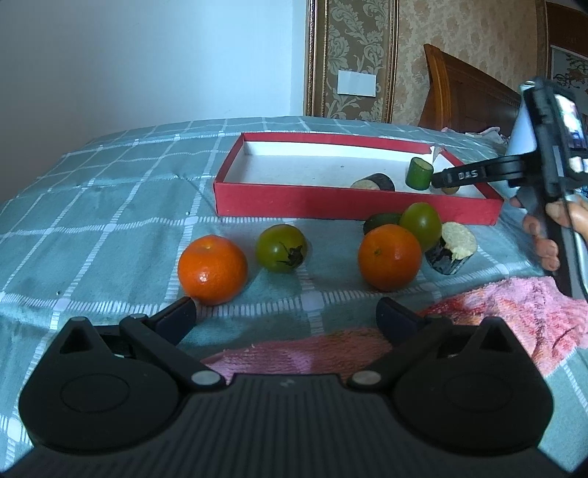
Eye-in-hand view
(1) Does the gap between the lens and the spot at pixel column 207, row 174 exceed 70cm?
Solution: no
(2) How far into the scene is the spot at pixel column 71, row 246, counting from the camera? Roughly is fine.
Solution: about 20cm
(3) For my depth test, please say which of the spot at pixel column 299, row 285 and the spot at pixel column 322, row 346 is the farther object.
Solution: the spot at pixel column 299, row 285
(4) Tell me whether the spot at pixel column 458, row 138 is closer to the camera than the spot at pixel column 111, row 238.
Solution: no
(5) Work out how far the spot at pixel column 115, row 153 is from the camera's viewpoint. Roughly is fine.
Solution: about 44cm
